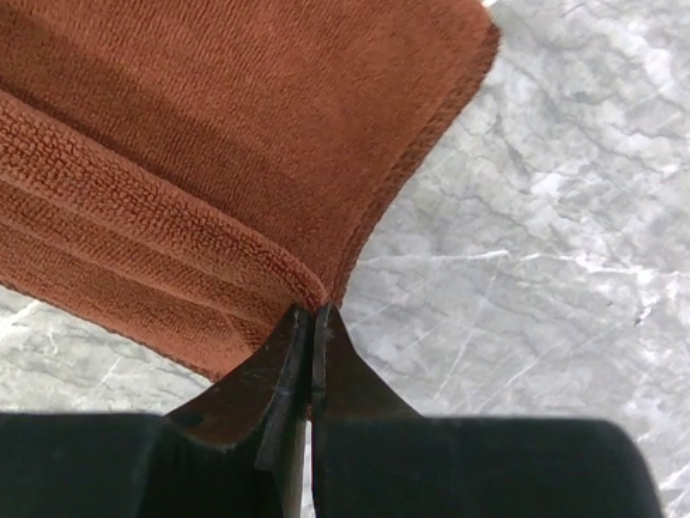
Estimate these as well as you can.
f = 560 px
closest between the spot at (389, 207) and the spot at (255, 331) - the spot at (255, 331)
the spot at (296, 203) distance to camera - 17.3cm
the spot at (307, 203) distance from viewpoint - 17.4cm
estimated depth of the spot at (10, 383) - 17.8cm
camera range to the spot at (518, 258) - 21.5cm
